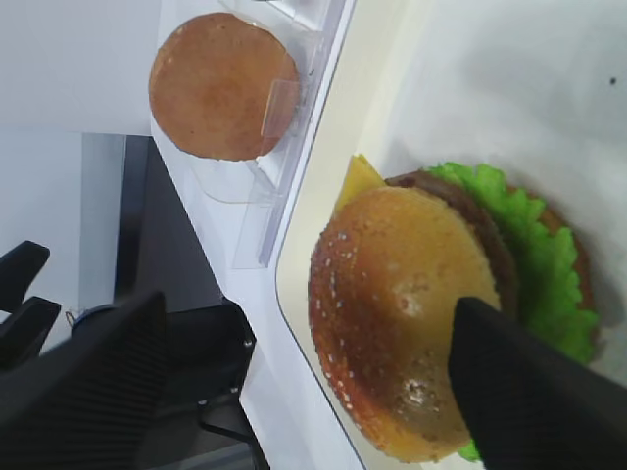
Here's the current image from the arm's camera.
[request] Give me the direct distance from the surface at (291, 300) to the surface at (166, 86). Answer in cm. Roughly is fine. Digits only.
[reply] 15
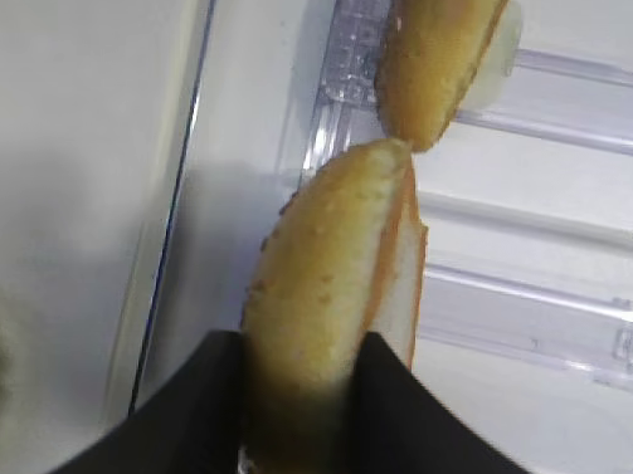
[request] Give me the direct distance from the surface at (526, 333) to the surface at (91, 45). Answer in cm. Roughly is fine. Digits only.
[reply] 23
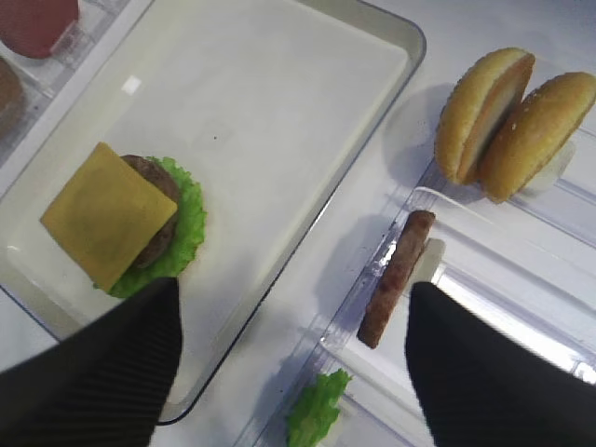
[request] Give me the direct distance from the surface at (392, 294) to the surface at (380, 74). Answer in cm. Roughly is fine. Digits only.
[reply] 21
